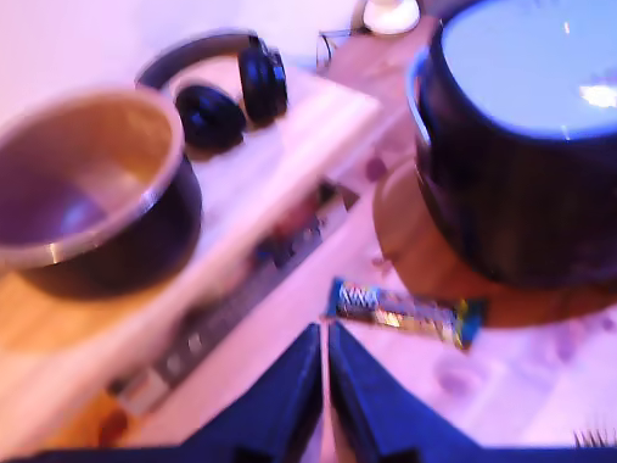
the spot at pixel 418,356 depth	53 centimeters
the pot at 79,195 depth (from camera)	47 centimeters
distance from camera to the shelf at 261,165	52 centimeters
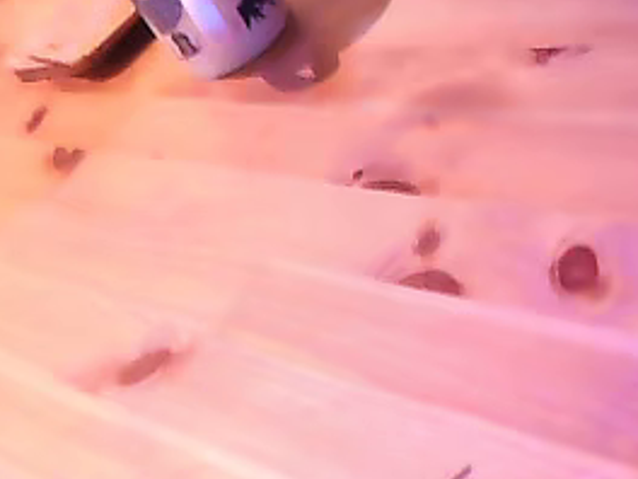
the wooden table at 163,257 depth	54 centimeters
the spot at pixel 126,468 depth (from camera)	44 centimeters
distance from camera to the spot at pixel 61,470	46 centimeters
